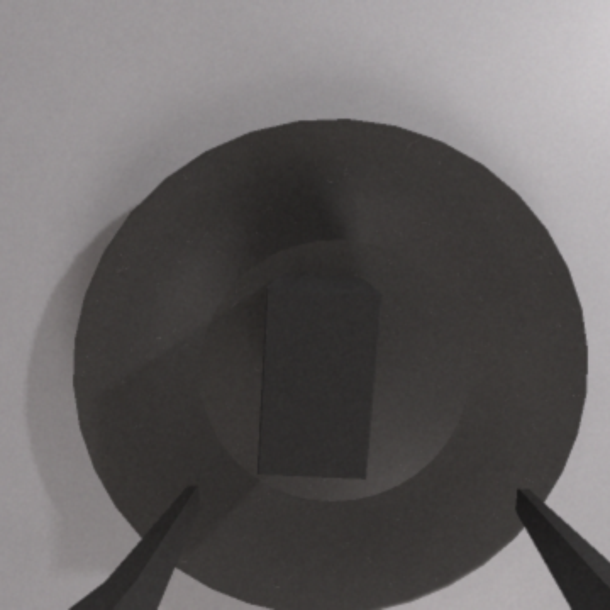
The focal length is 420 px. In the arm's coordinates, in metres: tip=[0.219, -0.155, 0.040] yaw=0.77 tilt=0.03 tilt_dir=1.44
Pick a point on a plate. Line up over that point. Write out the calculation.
Plate: at (441, 363)
Spot straight below the gripper: (351, 441)
Gap right in the image ~ 0.056 m
Gap up in the image ~ 0.009 m
Image right, in the arm's axes = (cos(yaw), sin(yaw)) = (cos(0.77), sin(0.77)) = (0.718, 0.696)
Image up, in the arm's axes = (-sin(yaw), cos(yaw)) = (-0.696, 0.718)
Move = gap right * image right + gap up * image up = 0.056 * (0.718, 0.696) + 0.009 * (-0.696, 0.718) = (0.034, 0.045) m
New position = tip + move = (0.219, -0.155) + (0.034, 0.045) = (0.253, -0.110) m
Distance to move = sqrt(0.034**2 + 0.045**2) = 0.056 m
Lined up before the move (within 0.02 m)? 0.056 >= 0.02, so no
